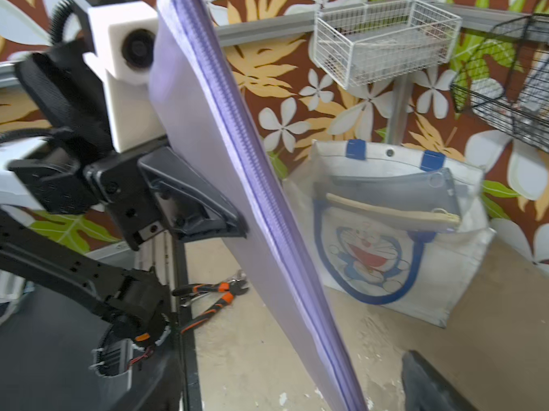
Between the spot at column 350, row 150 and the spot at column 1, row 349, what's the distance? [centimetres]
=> 78.2 cm
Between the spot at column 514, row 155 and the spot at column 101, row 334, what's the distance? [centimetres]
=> 91.4 cm
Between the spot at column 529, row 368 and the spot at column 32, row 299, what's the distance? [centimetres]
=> 98.6 cm
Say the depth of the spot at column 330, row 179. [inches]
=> I'd say 22.6 in.
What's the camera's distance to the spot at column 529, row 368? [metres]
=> Approximately 0.414 m.
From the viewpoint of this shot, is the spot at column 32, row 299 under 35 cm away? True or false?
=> False
